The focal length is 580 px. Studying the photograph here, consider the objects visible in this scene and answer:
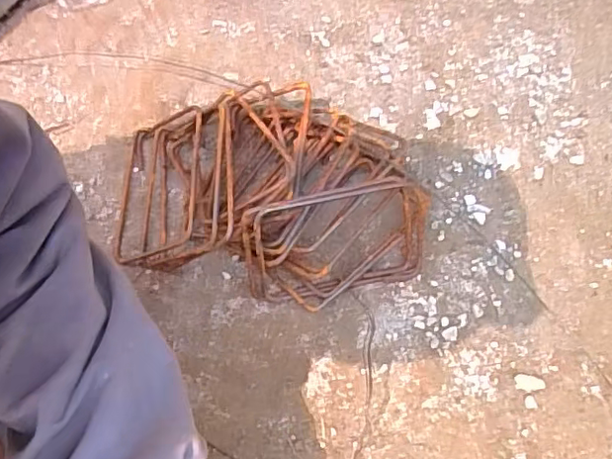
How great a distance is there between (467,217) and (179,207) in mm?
281

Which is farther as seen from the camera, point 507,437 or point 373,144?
point 373,144

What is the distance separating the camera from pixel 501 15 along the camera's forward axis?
27.88 inches

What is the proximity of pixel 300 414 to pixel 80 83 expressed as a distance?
1.490ft

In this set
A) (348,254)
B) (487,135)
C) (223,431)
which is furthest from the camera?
(487,135)

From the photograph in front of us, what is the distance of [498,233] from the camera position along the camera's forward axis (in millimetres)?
561

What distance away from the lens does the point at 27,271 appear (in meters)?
0.290

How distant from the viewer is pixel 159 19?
0.728 meters

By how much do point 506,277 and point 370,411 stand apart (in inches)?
6.95

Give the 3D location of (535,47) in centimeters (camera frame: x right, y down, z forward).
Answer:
(26.3, -20.8, 67.8)

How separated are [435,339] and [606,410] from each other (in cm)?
14.4

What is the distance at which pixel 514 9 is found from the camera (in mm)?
717

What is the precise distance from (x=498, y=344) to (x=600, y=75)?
353 millimetres

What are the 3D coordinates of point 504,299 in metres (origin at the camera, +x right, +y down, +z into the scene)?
(0.178, 0.062, 0.528)

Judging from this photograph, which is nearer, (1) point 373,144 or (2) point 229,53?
(1) point 373,144

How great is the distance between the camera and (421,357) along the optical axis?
500 mm

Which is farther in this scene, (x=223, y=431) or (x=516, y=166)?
(x=516, y=166)

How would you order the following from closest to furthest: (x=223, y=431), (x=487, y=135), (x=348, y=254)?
(x=223, y=431) < (x=348, y=254) < (x=487, y=135)

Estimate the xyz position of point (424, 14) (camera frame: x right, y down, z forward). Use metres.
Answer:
(0.142, -0.257, 0.701)

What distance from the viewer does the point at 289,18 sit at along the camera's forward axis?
70.6 centimetres

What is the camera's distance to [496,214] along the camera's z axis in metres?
0.572

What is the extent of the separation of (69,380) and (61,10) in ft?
2.000

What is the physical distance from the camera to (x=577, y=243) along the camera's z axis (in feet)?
1.829
